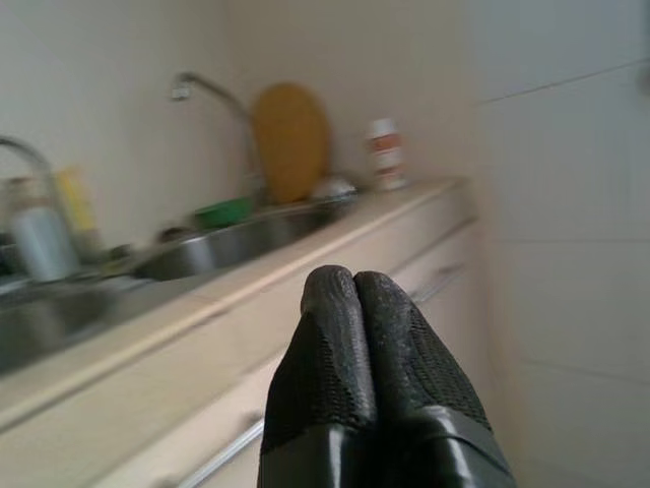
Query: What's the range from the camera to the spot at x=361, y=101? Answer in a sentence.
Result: Relative to the camera, the spot at x=361, y=101 sits at a depth of 32.5 inches.
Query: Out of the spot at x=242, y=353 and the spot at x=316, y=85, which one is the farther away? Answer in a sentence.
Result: Of the spot at x=242, y=353 and the spot at x=316, y=85, the one sitting further away is the spot at x=316, y=85.
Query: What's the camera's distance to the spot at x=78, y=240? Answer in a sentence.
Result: The distance between the lens and the spot at x=78, y=240 is 28.0 inches.
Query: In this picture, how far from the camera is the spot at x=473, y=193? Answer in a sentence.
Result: The scene depth at the spot at x=473, y=193 is 29.4 inches.
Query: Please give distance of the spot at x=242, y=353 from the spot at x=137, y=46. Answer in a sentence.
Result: The spot at x=242, y=353 and the spot at x=137, y=46 are 30.1 inches apart.
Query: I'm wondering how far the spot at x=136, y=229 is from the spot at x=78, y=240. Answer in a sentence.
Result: A straight line from the spot at x=78, y=240 to the spot at x=136, y=229 would be 5.7 inches long.
